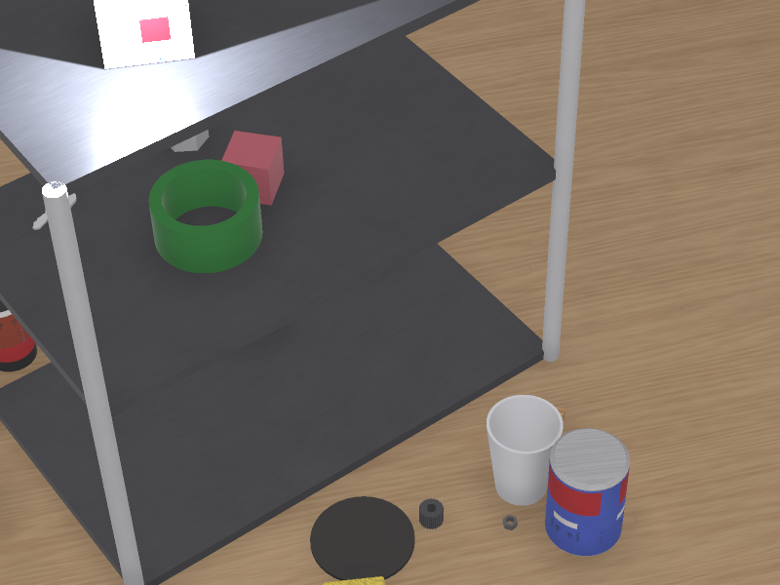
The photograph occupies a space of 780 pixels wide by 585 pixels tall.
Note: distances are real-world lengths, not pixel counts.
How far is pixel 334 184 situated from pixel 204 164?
12.9cm

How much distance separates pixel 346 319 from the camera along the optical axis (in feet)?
6.398

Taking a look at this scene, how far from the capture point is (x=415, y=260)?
200.9 cm

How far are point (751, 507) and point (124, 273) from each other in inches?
25.53

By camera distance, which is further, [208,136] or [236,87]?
[208,136]

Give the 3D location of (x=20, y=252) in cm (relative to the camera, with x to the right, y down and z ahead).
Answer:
(-33.6, -3.7, 166.5)

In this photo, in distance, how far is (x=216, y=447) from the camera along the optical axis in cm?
183.2

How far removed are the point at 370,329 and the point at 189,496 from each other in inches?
11.08

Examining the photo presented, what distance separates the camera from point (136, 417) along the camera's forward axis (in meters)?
1.860

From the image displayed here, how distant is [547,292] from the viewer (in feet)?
6.068

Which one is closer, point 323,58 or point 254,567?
point 323,58

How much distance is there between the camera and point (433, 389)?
6.167 feet

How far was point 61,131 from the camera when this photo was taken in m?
1.390

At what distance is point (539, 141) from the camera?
7.087ft

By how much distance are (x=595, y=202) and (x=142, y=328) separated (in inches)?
26.72

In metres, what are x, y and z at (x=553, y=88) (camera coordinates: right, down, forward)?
(0.199, -0.249, 2.228)

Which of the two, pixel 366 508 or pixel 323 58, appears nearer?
pixel 323 58
